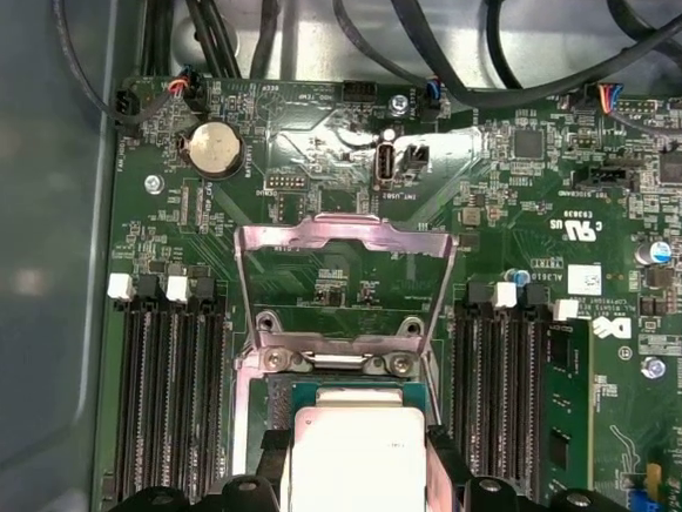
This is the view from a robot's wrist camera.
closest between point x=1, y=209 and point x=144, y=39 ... point x=1, y=209
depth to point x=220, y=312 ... 175 mm
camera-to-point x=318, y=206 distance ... 181 mm
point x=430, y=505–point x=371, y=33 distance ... 183 mm
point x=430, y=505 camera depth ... 141 mm
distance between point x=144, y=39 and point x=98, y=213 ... 82 mm
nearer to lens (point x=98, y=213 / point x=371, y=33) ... point x=98, y=213
